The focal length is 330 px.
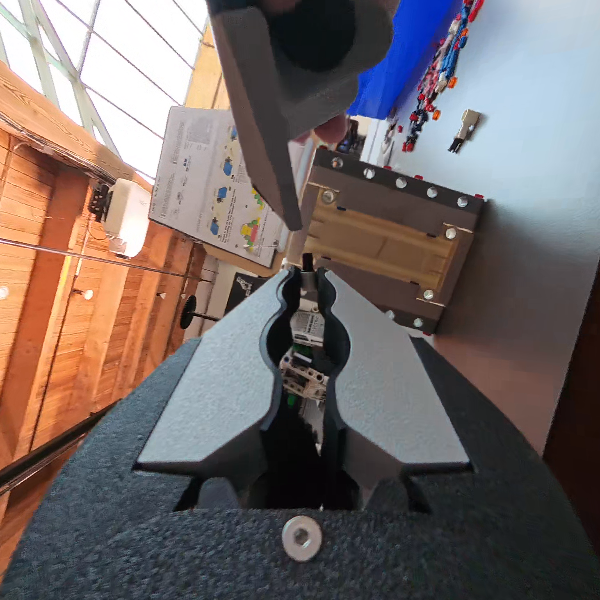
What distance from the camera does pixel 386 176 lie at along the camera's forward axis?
0.159 meters

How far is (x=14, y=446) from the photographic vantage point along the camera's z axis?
3544mm

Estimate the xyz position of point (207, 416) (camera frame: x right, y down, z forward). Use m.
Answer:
(-0.020, 0.026, 0.073)

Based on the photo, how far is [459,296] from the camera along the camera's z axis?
0.535 ft

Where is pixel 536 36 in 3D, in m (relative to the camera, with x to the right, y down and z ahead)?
(0.115, -0.127, 0.160)

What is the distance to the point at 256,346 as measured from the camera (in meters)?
0.093

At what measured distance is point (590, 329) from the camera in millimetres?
90

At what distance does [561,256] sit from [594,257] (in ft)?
0.041

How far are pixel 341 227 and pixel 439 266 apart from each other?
55 mm

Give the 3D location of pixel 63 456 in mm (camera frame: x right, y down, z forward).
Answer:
(-3229, 2156, 4569)

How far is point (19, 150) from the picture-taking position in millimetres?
3054

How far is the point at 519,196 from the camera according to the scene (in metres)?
0.137

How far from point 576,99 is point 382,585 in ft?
0.534

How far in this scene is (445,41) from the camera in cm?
32.2

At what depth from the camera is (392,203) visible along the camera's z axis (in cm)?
16.2

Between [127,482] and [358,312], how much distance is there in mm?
74
